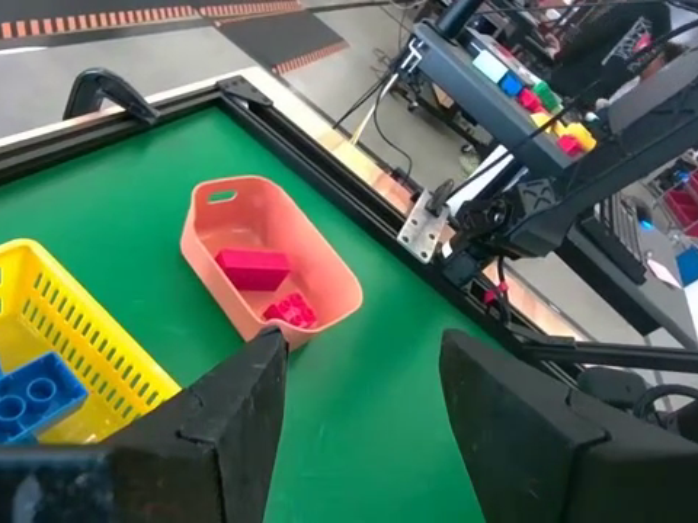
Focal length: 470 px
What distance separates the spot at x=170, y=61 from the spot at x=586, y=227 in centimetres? approx. 204.2 cm
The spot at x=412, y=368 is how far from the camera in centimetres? approx. 49.7 cm
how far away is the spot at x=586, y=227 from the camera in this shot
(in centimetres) approx. 101.9 cm
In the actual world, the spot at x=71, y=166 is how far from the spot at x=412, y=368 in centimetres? approx. 37.7 cm
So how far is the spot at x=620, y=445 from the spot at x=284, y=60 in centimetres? approx. 322.4 cm
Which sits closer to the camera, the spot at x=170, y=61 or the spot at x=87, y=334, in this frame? the spot at x=87, y=334
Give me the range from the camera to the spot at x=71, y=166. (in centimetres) approx. 39.6 cm
